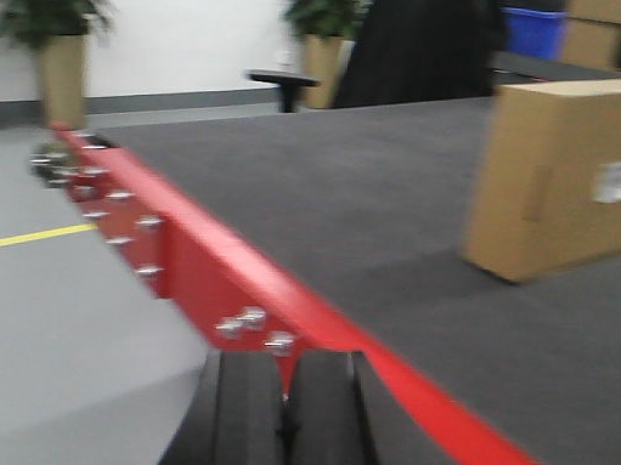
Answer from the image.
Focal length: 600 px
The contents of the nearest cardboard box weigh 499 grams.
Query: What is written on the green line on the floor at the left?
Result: The floor line is yellow, with no visible writing.
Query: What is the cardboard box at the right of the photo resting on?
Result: A dark grey flat surface
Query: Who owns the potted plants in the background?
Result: The photo doesn't show who owns the plants.
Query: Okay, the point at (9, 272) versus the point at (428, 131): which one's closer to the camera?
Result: It's the point at (428, 131).
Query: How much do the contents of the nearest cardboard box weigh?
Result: 499 grams
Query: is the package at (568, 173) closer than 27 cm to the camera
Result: No
